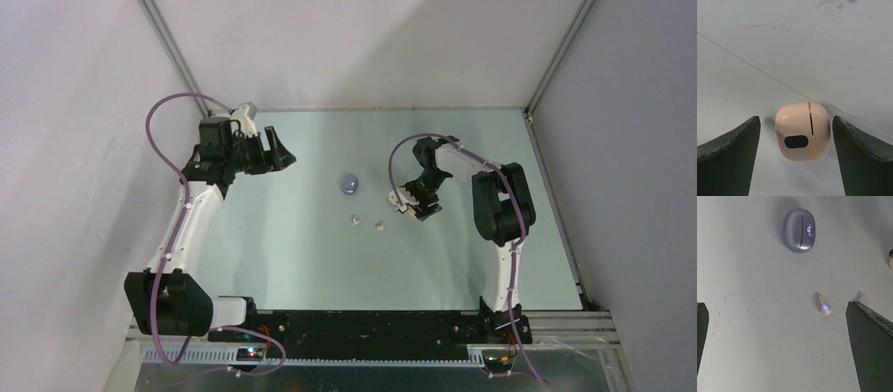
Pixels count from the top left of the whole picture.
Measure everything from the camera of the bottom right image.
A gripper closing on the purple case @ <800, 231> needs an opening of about 0.045 m.
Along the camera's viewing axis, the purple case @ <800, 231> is 0.396 m out.
